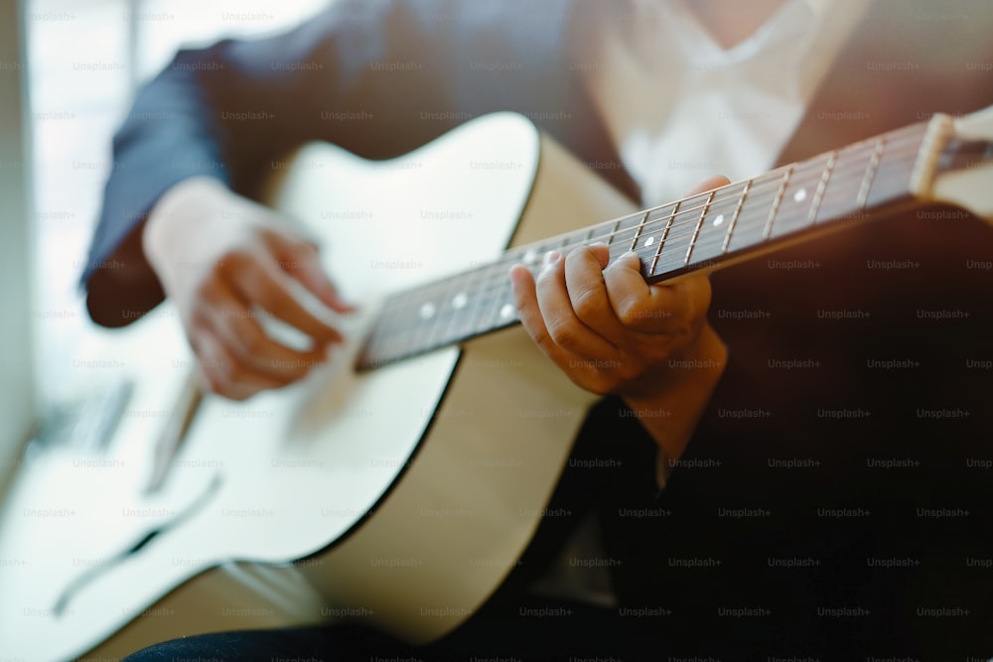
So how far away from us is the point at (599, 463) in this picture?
96.2 cm.

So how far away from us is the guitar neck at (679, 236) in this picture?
72.8 cm.

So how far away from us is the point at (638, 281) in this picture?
73.4 cm.

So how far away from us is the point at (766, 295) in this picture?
89.8 cm.

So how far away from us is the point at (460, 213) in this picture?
98.7 cm.

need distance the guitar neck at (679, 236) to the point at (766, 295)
19.9 cm.

